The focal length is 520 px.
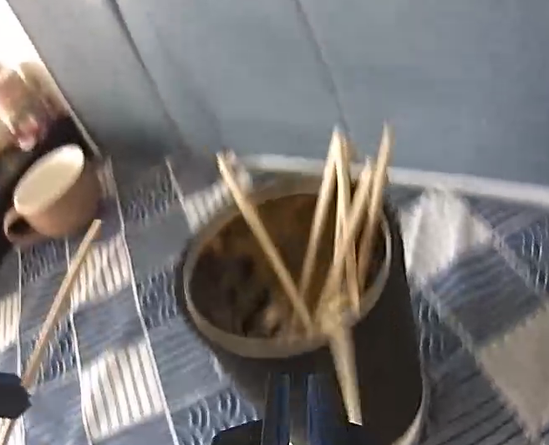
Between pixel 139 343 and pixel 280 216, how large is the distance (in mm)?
235

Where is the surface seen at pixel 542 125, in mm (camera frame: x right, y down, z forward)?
(204, -77, 352)

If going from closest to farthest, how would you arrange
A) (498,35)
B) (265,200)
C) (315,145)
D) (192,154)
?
(265,200) < (498,35) < (315,145) < (192,154)

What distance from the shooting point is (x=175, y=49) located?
0.47 metres

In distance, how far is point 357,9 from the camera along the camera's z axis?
35.6cm

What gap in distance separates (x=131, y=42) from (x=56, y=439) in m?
0.39

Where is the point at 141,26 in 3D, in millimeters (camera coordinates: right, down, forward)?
(-130, -194, 469)

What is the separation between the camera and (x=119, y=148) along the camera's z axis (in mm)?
660

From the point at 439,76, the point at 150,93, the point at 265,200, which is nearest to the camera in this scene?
the point at 265,200

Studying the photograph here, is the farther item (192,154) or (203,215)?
(192,154)

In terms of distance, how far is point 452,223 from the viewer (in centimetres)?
42.1

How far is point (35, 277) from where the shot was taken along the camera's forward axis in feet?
1.81

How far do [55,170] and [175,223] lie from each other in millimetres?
181

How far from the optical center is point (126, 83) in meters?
0.55

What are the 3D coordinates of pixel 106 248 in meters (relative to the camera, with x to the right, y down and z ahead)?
(-0.184, 0.027, 0.544)

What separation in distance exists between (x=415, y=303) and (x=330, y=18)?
0.749ft

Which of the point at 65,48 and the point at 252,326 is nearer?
the point at 252,326

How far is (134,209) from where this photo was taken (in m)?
0.57

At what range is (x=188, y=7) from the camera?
0.42 meters

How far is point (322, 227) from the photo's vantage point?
261mm

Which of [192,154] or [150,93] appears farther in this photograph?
[192,154]

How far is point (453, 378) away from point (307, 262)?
15.0cm

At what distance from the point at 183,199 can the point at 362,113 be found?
225 millimetres
